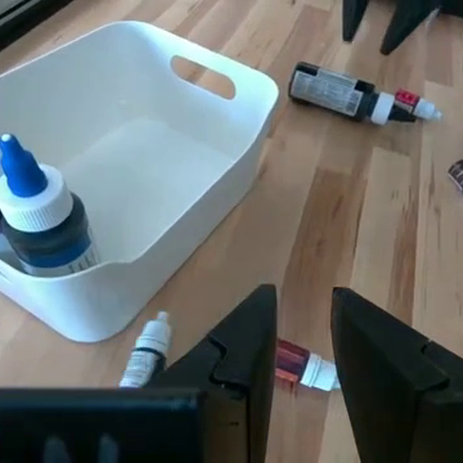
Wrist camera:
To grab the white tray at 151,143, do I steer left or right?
Left.
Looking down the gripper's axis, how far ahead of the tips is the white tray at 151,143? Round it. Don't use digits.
Twenty-five centimetres.
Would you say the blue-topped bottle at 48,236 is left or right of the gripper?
Left.
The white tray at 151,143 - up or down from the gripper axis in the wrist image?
Up.
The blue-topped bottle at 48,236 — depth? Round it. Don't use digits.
Eighteen centimetres.
